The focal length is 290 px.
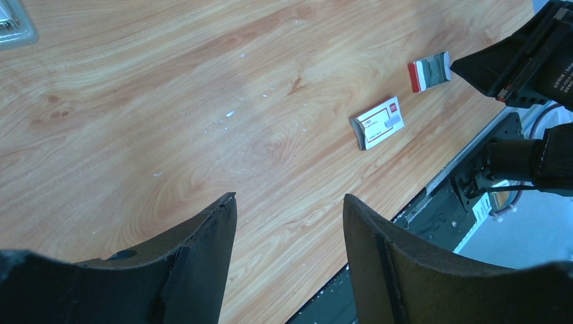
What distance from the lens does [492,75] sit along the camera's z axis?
0.328 meters

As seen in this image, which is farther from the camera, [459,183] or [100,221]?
[459,183]

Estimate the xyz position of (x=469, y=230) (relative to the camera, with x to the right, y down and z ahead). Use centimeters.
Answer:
(27.3, 10.1, 44.6)

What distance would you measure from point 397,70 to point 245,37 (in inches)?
7.75

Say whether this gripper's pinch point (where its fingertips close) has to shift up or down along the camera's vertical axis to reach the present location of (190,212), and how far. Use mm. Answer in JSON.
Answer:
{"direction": "down", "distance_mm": 23}

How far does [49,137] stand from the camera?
200mm

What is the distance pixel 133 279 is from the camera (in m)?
0.050

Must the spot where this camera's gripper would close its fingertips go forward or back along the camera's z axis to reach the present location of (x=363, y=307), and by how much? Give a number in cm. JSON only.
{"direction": "back", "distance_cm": 4.4}

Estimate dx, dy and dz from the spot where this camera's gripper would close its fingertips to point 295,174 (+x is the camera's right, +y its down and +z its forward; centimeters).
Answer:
(0.5, -0.8, 14.8)

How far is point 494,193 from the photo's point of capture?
0.474 m

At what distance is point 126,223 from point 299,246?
0.532 ft

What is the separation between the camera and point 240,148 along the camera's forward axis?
26.8 cm

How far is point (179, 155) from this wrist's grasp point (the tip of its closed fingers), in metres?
0.133

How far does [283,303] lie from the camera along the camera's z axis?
301 mm

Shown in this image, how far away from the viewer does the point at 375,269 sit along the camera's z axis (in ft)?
0.303

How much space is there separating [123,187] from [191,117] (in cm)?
7.6

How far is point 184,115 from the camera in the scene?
242 millimetres

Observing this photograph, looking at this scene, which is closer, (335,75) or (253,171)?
(253,171)

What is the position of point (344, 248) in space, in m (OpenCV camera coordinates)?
(0.061, 0.097, 0.336)

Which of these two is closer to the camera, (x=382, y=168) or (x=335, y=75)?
(x=335, y=75)

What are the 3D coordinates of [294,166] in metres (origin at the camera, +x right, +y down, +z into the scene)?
(0.003, 0.002, 0.296)

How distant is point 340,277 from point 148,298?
308mm

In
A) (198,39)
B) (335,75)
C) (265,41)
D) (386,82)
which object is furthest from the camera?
(386,82)

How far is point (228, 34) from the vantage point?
255mm

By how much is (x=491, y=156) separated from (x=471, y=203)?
76 millimetres

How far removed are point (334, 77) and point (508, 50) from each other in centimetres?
19.3

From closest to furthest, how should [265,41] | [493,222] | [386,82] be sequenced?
[265,41] → [386,82] → [493,222]
